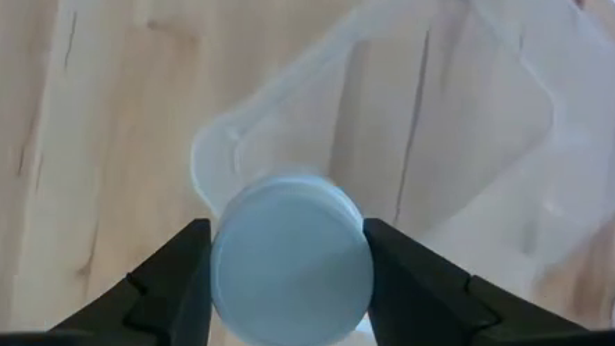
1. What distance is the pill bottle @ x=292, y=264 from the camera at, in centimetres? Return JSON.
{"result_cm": 9.5}
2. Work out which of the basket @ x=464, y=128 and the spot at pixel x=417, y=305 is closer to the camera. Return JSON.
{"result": "spot at pixel x=417, y=305"}
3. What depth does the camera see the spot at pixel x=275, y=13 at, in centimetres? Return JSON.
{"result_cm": 26.6}
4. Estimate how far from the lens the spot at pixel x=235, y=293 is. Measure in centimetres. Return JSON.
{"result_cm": 9.4}
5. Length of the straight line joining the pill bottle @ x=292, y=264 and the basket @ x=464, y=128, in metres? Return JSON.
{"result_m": 0.213}
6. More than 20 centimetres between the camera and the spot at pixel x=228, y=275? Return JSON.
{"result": false}
